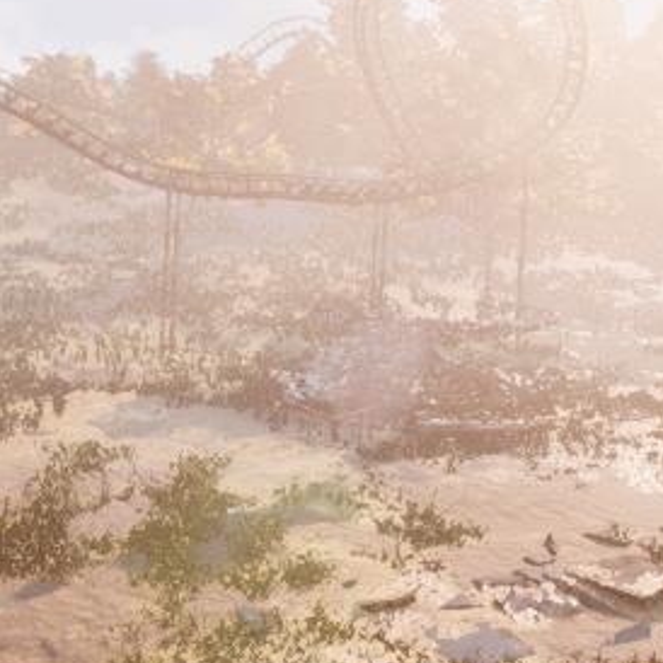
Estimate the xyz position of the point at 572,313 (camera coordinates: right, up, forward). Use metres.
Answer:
(18.13, 1.43, 56.09)

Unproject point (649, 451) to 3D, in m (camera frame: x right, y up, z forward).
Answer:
(10.84, -4.02, 25.53)

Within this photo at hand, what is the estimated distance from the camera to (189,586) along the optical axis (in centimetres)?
1642

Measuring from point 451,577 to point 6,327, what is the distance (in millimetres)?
33509

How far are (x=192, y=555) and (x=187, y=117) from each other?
4398 cm

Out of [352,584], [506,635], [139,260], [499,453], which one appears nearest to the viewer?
[506,635]

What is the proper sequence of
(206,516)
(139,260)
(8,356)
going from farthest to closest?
(139,260) > (8,356) > (206,516)

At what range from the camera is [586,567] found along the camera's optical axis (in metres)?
17.2

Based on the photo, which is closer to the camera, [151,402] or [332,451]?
[332,451]

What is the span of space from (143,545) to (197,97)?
139 ft

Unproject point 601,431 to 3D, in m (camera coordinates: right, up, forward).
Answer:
(9.94, -3.62, 27.74)

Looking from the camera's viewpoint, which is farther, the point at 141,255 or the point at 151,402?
the point at 141,255

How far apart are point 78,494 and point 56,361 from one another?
57.1 feet

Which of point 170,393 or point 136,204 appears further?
point 136,204

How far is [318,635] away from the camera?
14.2 m

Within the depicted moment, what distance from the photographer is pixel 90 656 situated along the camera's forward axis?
1402cm

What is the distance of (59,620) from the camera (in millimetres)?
15260

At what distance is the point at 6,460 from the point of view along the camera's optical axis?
24.8m

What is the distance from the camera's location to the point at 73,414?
30.5 m

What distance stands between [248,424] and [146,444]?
4.01 metres

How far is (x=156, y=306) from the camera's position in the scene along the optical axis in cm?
5032

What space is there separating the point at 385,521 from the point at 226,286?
39.2m

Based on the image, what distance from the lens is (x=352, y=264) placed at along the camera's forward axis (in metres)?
64.9
